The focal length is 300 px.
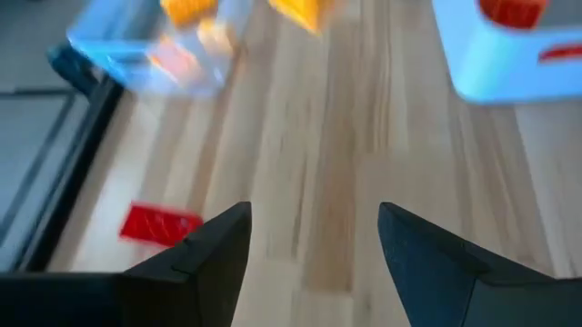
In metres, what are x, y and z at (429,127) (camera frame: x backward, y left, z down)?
(-0.253, -0.118, -0.033)

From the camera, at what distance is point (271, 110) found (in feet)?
0.969

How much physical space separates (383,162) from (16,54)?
2801mm

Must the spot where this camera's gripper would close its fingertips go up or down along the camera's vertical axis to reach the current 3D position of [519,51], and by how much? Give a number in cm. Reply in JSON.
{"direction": "up", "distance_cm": 9.5}

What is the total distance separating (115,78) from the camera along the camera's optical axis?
0.314 m

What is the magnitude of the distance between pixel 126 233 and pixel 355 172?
0.201 meters

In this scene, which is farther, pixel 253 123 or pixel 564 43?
pixel 253 123

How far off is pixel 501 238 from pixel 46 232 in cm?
38.5

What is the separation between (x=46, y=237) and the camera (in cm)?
27.4

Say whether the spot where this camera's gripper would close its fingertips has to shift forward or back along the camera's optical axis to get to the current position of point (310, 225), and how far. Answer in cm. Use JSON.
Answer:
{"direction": "forward", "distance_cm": 12.6}

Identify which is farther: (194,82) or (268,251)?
(194,82)

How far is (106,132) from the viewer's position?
1.079 ft

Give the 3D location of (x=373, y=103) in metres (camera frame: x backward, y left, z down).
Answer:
(-0.276, -0.075, -0.059)

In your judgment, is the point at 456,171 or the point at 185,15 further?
the point at 185,15

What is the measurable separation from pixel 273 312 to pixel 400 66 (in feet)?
0.813

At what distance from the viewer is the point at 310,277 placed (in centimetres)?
21.9

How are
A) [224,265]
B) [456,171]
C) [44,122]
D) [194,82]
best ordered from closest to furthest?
[224,265] < [456,171] < [194,82] < [44,122]

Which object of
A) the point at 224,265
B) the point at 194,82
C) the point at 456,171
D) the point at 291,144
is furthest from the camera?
the point at 194,82

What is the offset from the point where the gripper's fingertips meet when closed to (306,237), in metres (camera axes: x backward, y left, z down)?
(-0.123, 0.000, 0.037)

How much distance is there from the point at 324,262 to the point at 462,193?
11.9 centimetres

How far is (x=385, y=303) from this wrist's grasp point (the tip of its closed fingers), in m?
0.131

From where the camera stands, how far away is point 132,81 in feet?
1.028

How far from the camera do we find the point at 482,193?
22.1 cm

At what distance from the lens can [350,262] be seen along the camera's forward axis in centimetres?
21.8

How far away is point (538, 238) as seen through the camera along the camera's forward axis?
0.658 feet

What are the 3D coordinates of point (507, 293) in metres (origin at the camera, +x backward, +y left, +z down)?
(-0.053, -0.039, 0.023)

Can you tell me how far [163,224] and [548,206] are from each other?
29.8cm
